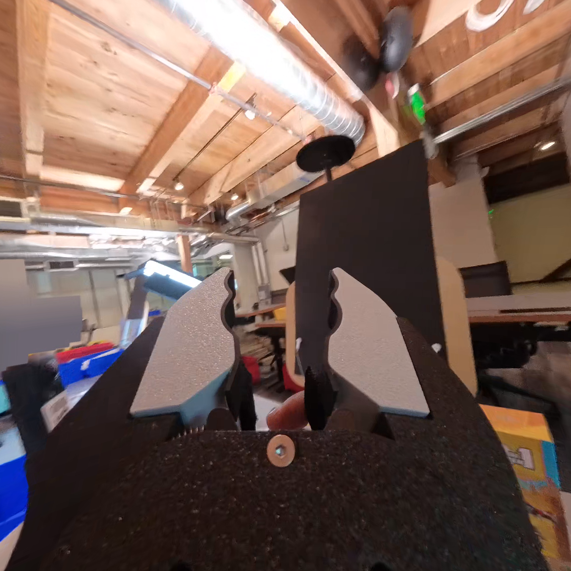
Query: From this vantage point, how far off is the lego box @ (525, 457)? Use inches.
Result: 8.5 in, roughly.
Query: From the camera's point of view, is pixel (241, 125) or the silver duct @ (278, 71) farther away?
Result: Pixel (241, 125), it's more distant.
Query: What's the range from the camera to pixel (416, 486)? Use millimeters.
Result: About 45 mm.
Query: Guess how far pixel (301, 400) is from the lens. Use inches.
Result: Close to 4.4 in.
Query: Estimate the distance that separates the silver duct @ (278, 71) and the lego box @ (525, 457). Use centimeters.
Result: ~233.0 cm
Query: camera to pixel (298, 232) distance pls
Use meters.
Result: 0.585 m.
